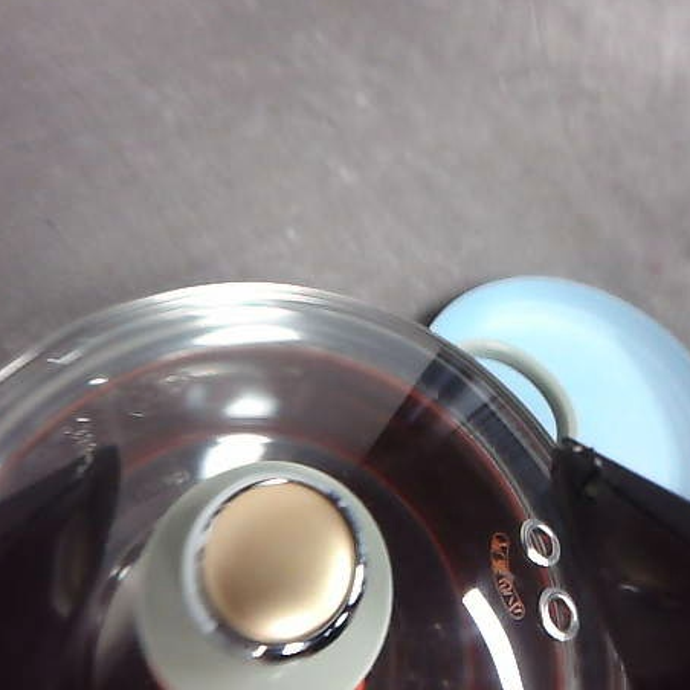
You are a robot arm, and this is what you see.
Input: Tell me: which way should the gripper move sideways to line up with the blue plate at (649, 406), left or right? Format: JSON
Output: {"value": "right"}
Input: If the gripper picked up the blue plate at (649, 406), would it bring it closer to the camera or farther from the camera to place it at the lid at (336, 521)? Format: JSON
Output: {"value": "closer"}
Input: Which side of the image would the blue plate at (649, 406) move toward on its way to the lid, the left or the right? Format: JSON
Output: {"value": "left"}
